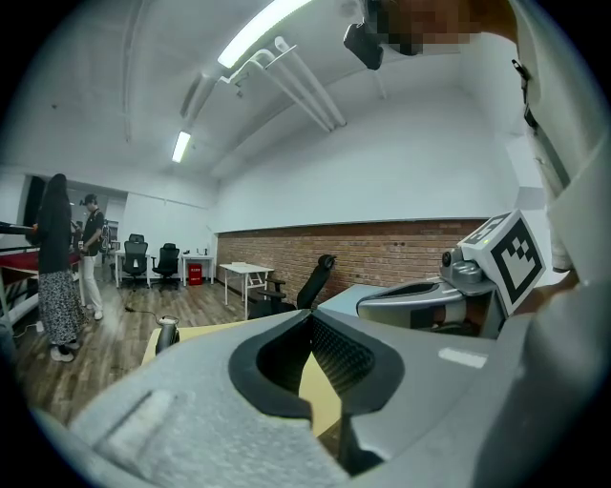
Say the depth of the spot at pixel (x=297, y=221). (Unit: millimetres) Approx. 1933 millimetres.
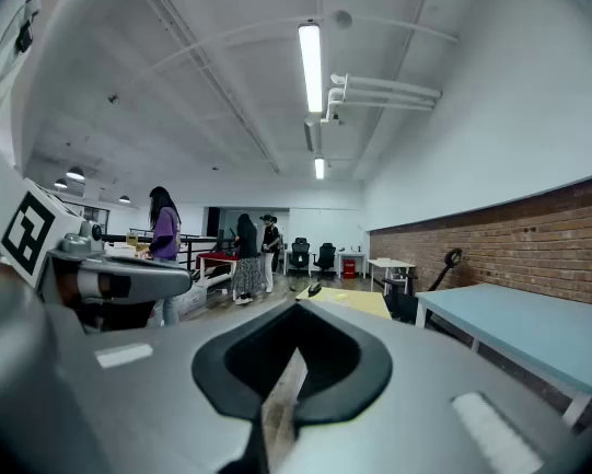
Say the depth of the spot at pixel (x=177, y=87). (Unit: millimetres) Approx. 1801 millimetres.
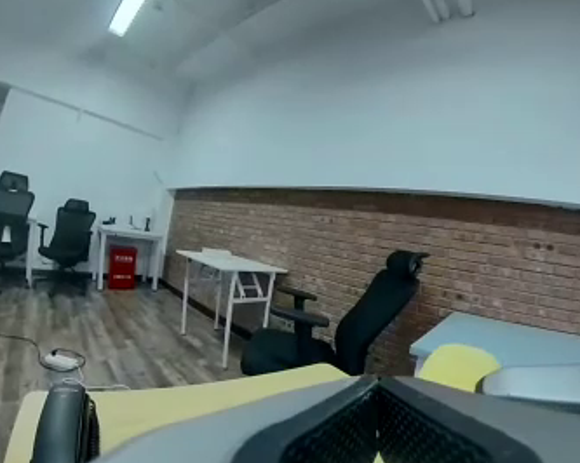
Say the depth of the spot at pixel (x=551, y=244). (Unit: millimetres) Approx. 919 millimetres.
